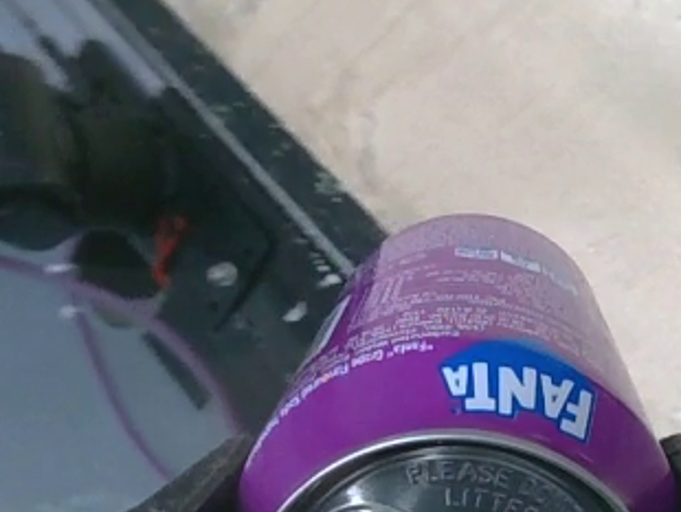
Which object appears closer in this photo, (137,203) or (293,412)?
(293,412)

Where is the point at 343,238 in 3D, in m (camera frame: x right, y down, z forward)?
(0.003, -0.009, 0.465)

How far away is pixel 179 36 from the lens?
1.776 ft

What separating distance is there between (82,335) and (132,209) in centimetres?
13.1

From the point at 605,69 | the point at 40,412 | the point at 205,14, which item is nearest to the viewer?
the point at 605,69

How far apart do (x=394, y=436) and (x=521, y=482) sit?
0.017m

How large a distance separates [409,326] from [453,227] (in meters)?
0.058

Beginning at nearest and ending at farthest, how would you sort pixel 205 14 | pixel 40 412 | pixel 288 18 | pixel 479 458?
pixel 479 458 → pixel 288 18 → pixel 205 14 → pixel 40 412

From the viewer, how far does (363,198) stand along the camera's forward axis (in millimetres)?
456

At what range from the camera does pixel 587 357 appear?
0.394ft

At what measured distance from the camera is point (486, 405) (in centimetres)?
10.5

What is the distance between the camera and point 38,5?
619mm

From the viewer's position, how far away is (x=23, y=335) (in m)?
0.642

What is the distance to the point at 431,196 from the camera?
0.429 meters

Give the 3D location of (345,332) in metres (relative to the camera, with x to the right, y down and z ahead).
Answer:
(0.001, 0.012, 0.133)

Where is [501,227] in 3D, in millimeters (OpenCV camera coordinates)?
(34, -6, 179)

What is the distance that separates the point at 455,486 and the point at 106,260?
1.628ft

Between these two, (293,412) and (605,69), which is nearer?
(293,412)

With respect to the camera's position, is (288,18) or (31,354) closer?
(288,18)

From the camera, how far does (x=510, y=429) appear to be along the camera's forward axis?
0.334 ft

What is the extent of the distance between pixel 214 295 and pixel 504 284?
388 millimetres

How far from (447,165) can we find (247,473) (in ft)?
1.047

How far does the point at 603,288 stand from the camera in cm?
37.2
